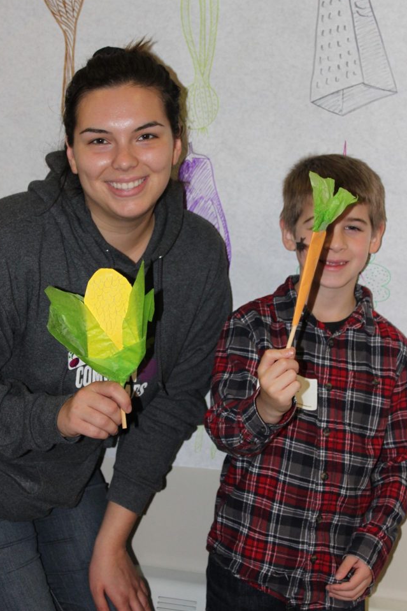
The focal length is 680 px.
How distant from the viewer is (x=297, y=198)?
1413mm

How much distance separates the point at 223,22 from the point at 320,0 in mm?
212

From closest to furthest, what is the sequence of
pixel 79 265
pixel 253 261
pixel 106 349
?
pixel 106 349 < pixel 79 265 < pixel 253 261

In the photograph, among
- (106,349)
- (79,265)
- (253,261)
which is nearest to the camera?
(106,349)

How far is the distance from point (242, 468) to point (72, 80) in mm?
844

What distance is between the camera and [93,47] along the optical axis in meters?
1.60

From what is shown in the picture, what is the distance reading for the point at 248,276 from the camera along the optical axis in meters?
1.61

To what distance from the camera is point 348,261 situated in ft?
4.52

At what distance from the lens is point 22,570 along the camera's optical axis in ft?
4.44

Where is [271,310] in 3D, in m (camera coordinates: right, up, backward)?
(0.14, -0.01, -1.43)

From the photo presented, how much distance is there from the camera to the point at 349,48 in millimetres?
1454

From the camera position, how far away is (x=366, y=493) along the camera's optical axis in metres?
1.38

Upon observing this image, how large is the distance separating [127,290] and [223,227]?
1.80 ft

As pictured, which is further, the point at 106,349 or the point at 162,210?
the point at 162,210

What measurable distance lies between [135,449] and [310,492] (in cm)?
40

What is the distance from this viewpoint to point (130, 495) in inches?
58.4

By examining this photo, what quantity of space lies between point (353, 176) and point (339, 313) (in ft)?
0.93

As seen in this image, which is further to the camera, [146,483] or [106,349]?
[146,483]

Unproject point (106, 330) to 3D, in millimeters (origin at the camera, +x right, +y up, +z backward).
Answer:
(-155, -40, -1096)

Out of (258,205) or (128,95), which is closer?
(128,95)

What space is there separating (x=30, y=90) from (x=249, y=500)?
1.08 metres

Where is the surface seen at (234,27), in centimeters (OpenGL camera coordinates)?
(7, 61, -150)

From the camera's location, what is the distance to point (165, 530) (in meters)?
1.73
